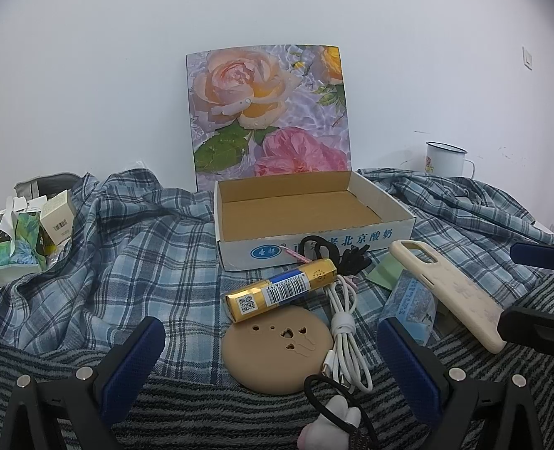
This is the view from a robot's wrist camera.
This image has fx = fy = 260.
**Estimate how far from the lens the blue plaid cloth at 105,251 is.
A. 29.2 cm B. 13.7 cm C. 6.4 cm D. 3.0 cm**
A. 29.2 cm

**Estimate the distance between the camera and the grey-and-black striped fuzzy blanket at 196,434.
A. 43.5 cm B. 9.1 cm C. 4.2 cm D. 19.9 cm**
B. 9.1 cm

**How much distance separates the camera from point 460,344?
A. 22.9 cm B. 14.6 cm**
B. 14.6 cm

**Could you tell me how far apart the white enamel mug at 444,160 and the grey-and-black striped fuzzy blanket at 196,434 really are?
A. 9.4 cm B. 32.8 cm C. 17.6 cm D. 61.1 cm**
D. 61.1 cm

